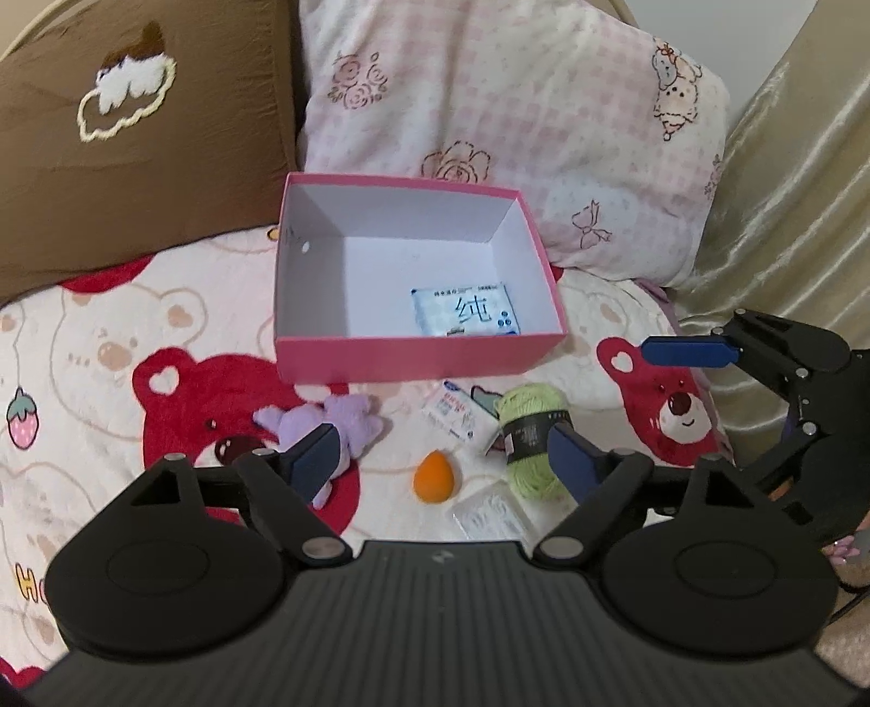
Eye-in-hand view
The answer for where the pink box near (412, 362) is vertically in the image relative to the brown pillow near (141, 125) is down.
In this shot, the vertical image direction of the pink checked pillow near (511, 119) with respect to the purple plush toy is up.
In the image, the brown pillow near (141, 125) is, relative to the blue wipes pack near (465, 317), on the left.
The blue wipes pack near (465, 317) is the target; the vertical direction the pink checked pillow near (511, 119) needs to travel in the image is down.
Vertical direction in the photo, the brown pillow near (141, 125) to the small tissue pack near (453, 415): down.
